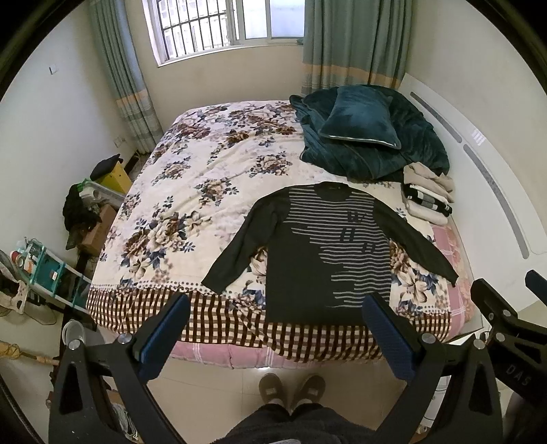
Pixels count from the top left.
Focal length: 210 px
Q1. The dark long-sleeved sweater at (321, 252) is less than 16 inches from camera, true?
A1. No.

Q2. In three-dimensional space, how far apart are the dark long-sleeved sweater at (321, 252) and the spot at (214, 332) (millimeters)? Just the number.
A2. 522

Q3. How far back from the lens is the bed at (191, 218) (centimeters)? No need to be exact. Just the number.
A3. 95

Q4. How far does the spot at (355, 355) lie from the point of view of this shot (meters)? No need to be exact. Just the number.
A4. 0.64

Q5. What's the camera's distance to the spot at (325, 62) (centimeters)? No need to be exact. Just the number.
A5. 131

